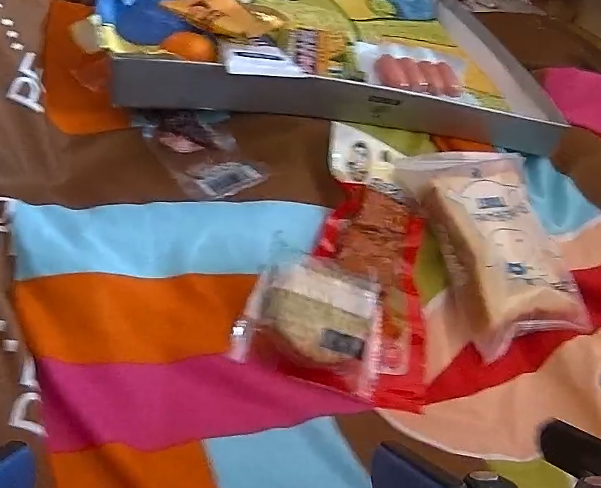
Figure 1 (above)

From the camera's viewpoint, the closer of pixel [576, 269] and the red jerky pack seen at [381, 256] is the red jerky pack seen at [381, 256].
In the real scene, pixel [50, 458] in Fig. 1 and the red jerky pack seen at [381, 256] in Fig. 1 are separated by 0.202 m, point to point.
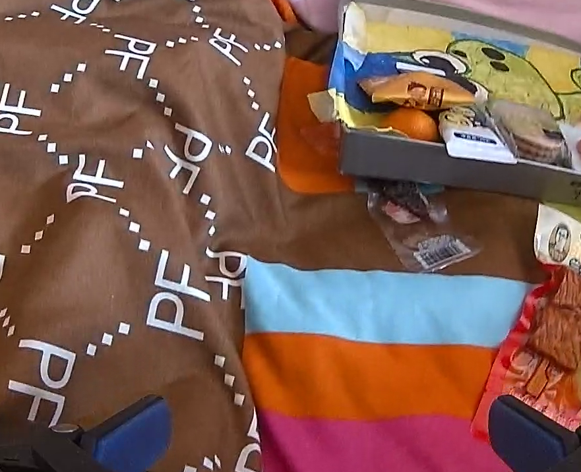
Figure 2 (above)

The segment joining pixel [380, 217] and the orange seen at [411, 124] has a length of 0.062 m.
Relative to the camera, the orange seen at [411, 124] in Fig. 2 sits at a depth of 0.295 m.
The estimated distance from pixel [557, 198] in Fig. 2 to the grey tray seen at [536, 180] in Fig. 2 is 0.027 m.
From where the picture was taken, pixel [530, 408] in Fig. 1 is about 0.264 m away.
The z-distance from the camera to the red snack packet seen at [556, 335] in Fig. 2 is 0.253 m.
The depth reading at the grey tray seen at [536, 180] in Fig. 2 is 0.290 m.
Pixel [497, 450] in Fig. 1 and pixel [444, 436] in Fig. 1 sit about 0.029 m from each other.
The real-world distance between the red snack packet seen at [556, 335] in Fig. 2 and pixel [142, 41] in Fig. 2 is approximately 0.294 m.
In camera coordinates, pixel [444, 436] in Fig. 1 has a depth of 0.237 m.
